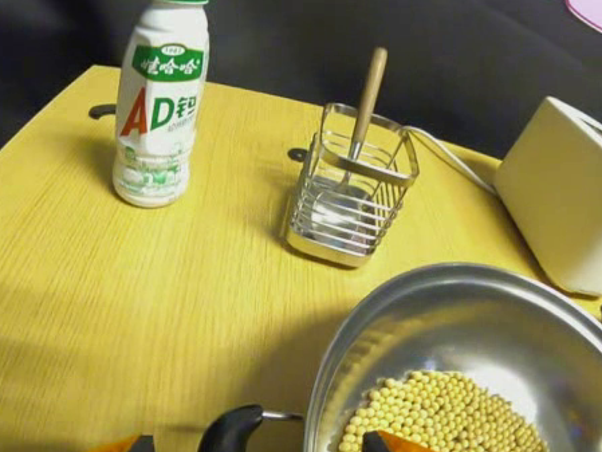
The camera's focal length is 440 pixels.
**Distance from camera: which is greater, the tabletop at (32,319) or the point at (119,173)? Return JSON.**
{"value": "point at (119,173)"}

